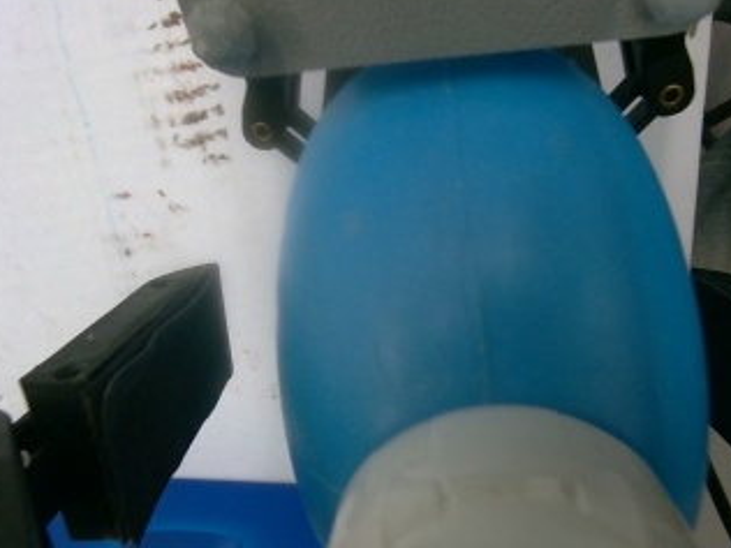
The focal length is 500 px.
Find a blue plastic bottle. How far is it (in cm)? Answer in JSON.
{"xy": [486, 278], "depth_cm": 6.6}
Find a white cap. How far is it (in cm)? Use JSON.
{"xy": [503, 475], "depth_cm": 5.3}
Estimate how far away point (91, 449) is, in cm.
6.5
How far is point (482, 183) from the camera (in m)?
0.070
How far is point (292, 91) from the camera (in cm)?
10.4
